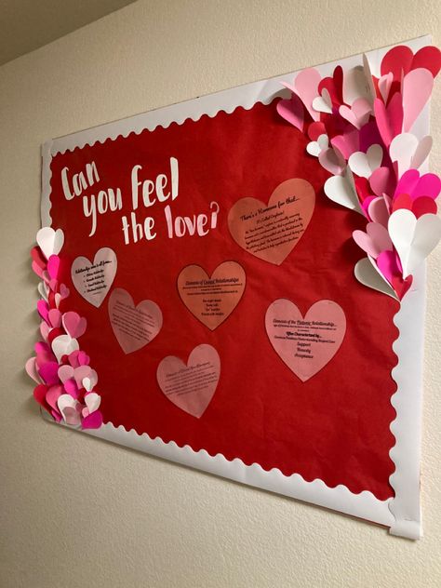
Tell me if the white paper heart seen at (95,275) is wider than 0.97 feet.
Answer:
No
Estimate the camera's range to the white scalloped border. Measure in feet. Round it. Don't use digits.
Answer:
Four feet
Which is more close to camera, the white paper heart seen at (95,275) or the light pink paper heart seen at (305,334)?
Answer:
The light pink paper heart
